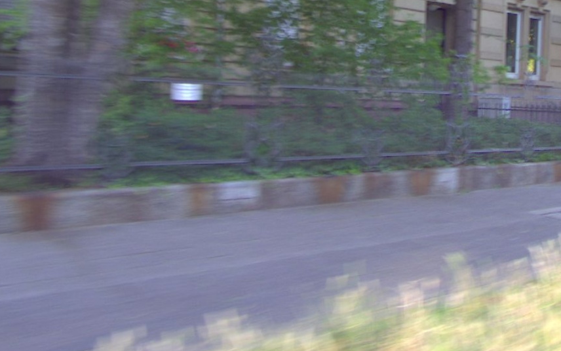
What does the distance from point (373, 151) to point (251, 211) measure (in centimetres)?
180

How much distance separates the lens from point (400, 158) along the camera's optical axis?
778cm

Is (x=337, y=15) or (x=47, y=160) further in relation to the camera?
(x=337, y=15)

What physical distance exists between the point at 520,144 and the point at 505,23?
8684mm

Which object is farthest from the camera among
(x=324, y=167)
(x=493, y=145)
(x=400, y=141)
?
(x=493, y=145)

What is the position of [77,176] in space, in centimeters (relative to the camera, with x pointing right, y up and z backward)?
(-176, 1, -604)

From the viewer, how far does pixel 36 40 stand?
5733 mm

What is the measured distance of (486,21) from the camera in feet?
53.9

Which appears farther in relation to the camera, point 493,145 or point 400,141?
point 493,145

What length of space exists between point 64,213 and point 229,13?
5.31 m

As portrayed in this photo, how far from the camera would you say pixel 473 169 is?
832 centimetres

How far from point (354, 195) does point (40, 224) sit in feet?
10.6

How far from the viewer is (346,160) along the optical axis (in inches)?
290

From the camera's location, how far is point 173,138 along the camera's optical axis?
6.76 metres

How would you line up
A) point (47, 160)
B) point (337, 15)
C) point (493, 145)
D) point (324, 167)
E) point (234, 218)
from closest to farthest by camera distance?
point (47, 160)
point (234, 218)
point (324, 167)
point (493, 145)
point (337, 15)

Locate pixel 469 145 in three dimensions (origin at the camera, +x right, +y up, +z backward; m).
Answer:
(2.65, 0.39, -8.88)

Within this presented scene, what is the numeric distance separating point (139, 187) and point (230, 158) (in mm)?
973

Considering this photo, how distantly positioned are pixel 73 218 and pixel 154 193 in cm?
71

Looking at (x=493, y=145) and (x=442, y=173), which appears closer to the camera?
(x=442, y=173)

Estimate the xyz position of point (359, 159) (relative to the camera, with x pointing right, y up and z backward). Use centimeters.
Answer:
(93, 18, -753)

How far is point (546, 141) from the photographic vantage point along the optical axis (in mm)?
9392

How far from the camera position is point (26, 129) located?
5.95 m

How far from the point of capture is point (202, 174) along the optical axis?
652 centimetres
